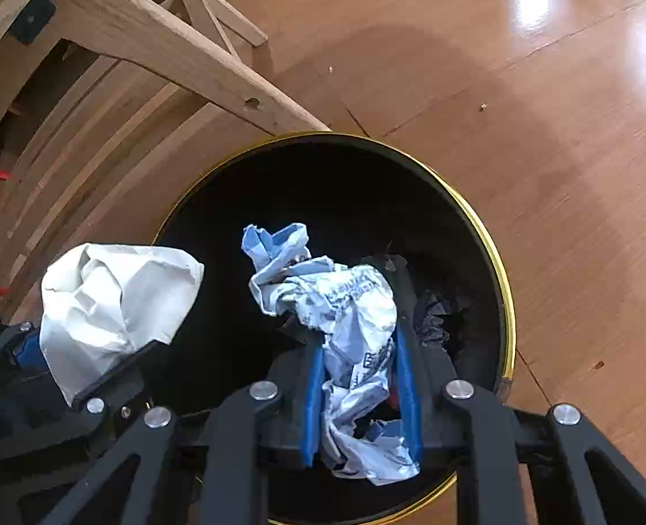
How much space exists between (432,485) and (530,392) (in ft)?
0.926

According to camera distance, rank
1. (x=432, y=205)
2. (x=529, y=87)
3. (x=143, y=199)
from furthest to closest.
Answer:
(x=143, y=199) > (x=529, y=87) > (x=432, y=205)

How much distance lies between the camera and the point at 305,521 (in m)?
0.178

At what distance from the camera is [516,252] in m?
0.405

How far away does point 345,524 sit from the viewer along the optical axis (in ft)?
0.571

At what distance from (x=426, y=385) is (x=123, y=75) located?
1.666ft

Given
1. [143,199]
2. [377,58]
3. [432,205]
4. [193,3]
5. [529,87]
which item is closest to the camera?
[432,205]

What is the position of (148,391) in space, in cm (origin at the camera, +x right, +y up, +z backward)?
(-7.3, -5.3, -12.5)

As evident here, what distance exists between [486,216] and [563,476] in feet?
1.399

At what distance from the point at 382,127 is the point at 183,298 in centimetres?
43.7

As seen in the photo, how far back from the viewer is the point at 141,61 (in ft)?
0.694

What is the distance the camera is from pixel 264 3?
0.649 m

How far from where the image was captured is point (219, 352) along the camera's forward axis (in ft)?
0.984

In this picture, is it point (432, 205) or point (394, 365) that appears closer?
point (394, 365)

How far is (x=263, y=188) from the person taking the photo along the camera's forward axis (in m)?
0.250

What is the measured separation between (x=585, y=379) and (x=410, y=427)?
1.416 ft

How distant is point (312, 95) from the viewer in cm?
54.4

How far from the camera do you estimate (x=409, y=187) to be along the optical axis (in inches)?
8.14

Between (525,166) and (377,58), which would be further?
(377,58)

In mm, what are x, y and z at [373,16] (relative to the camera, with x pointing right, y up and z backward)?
(86, 471, -548)

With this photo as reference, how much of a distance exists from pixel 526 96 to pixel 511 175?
0.486ft

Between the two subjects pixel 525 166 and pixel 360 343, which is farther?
pixel 525 166

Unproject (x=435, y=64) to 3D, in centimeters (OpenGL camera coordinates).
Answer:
(18.0, 32.7, -48.9)
